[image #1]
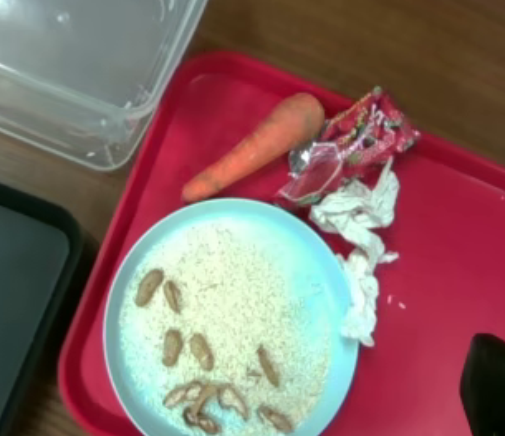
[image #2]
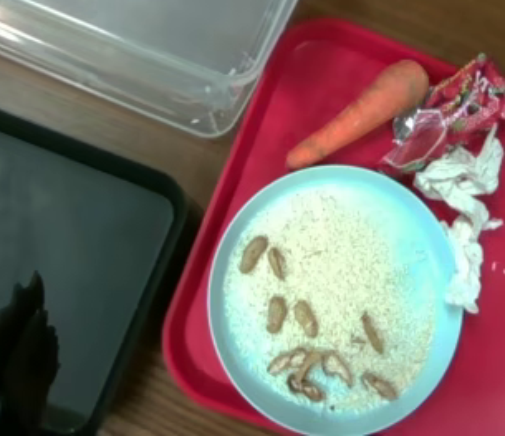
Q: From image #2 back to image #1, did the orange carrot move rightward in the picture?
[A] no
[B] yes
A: [A]
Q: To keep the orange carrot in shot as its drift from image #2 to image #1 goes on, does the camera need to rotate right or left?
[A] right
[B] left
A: [B]
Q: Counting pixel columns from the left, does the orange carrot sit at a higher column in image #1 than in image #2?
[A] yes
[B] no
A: [B]
